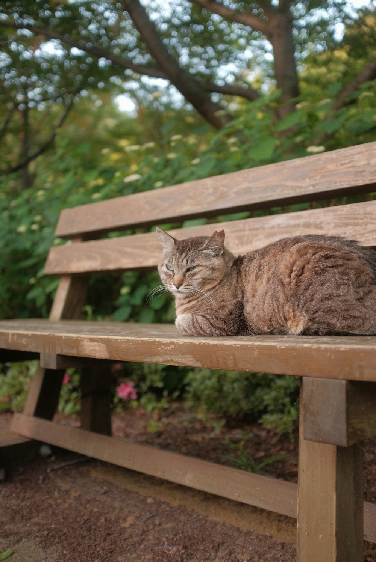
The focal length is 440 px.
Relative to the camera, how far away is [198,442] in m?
2.94

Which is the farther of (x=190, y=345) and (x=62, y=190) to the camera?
(x=62, y=190)

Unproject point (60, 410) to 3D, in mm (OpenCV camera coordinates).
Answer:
(-1099, 1124, 3807)

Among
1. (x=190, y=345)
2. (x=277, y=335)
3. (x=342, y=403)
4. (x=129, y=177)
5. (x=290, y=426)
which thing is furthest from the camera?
(x=129, y=177)

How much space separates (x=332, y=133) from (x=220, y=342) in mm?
2449

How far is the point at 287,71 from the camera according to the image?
393cm

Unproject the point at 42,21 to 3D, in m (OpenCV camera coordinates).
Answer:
(-1.39, -2.49, 4.22)

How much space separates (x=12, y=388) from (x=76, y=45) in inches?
130

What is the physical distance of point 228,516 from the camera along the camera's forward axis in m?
1.97

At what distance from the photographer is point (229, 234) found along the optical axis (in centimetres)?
250

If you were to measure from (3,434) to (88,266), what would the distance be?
47.2 inches

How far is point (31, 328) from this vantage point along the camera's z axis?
220 cm

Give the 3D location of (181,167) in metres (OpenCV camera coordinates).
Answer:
(-0.06, -1.00, 3.88)

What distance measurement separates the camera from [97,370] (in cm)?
273

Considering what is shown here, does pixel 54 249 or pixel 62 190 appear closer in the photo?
pixel 54 249

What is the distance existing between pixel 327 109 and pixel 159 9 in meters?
2.40

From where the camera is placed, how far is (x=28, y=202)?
4.79 meters

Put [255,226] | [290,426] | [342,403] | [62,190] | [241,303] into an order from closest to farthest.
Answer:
[342,403] < [241,303] < [255,226] < [290,426] < [62,190]

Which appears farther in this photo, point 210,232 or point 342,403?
point 210,232

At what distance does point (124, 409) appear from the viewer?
3705 millimetres

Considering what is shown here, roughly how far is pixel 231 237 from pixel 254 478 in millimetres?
1257

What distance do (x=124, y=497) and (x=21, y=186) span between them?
578cm

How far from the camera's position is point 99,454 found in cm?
231
